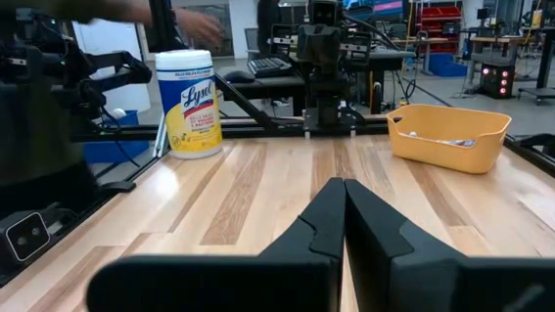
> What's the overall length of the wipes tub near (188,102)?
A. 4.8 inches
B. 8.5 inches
B. 8.5 inches
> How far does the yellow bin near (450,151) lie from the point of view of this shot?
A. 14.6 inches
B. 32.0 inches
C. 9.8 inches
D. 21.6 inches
D. 21.6 inches
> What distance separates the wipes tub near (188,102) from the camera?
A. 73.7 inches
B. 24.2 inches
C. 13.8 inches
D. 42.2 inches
B. 24.2 inches
